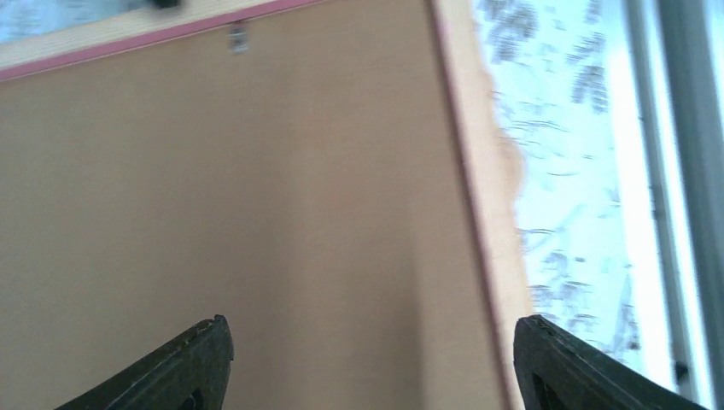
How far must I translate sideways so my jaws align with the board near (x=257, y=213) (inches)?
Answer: left by 2.3
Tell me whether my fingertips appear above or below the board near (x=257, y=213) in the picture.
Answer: below
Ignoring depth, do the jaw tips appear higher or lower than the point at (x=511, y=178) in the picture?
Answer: lower
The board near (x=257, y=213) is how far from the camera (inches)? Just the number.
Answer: 7.5
